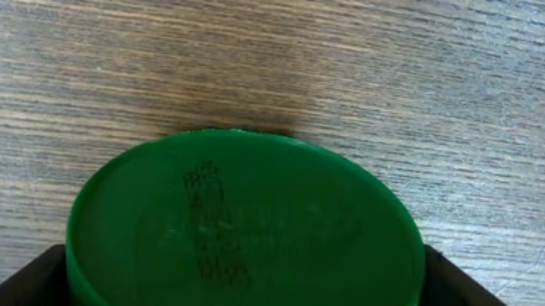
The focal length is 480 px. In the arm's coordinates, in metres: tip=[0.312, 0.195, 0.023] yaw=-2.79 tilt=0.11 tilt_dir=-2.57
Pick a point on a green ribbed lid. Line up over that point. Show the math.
Green ribbed lid: pixel (245, 246)
Going straight down, the gripper lands at: (228, 173)
Error right in the picture: about 0.000 m
Error up in the picture: about 0.011 m (measured in the arm's xy plane; from this camera angle, the point appears below the landing spot)
Picture right, in the arm's axes = (cos(yaw), sin(yaw)) = (cos(-2.79), sin(-2.79)) = (-0.939, -0.344)
Picture up, in the arm's axes = (-sin(yaw), cos(yaw)) = (0.344, -0.939)
Move = error right * picture right + error up * picture up = 0.000 * (-0.939, -0.344) + 0.011 * (0.344, -0.939) = (0.004, -0.010) m
Goal = tip + move = (0.312, 0.195) + (0.004, -0.010) = (0.316, 0.185) m
Distance to move = sqrt(0.004^2 + (-0.010)^2) = 0.011 m
Lined up to begin with (within 0.02 m)? 0.011 < 0.02, so yes
